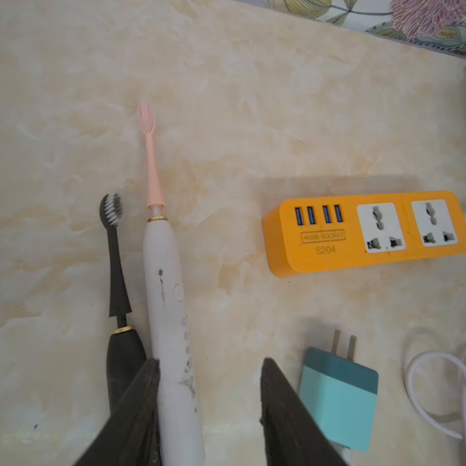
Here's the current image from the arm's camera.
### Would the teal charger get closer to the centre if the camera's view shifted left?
no

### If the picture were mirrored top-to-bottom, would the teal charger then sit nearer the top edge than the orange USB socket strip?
yes

